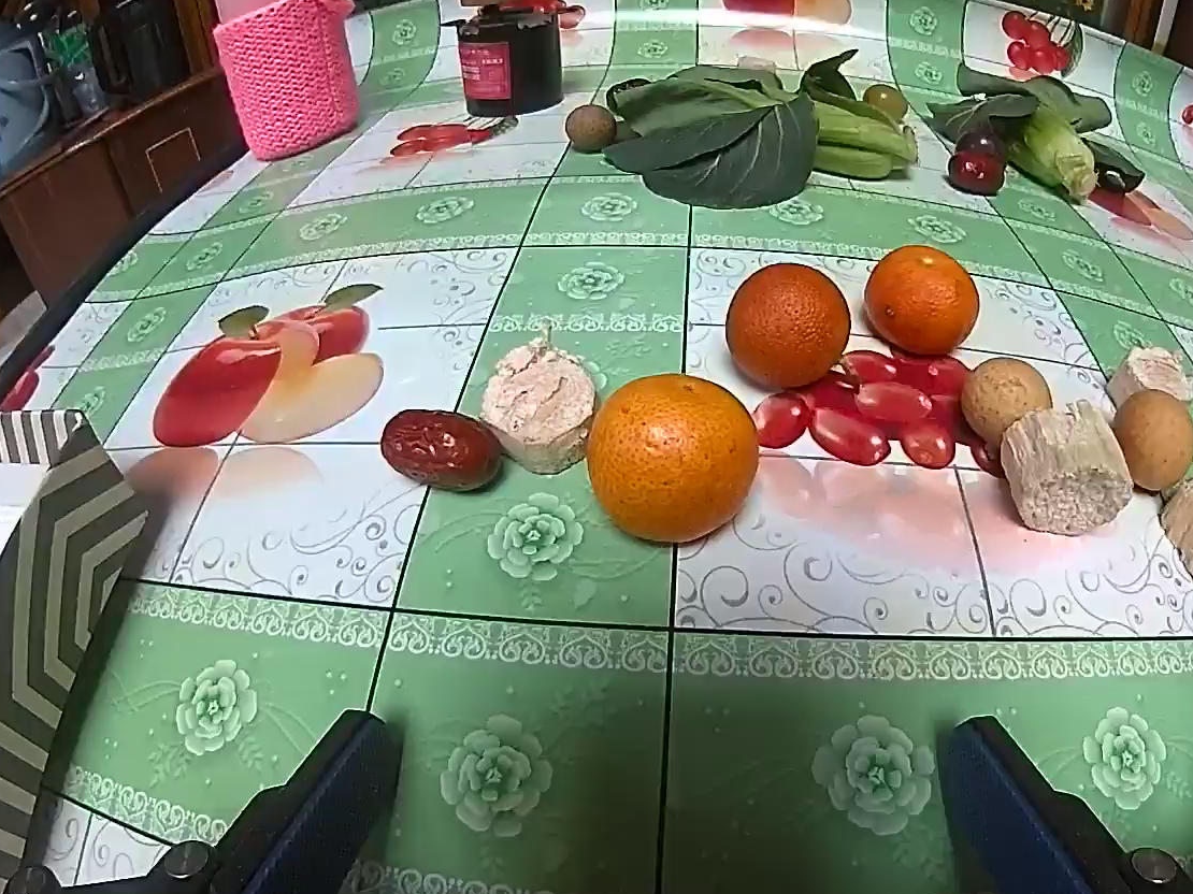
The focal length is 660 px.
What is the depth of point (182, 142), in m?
0.837
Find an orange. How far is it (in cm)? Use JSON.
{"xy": [669, 442], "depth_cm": 12.0}
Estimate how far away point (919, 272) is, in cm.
15.9
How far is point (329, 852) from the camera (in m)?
0.081
